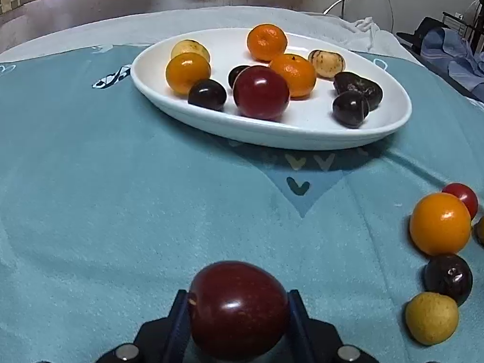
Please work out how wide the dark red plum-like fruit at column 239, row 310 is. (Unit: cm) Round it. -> 4
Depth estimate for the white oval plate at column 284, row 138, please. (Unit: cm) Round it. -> 17
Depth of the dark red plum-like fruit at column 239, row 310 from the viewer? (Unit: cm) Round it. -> 10
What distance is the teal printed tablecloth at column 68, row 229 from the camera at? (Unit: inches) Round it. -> 6
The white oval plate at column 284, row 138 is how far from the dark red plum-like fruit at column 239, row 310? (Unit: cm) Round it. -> 11
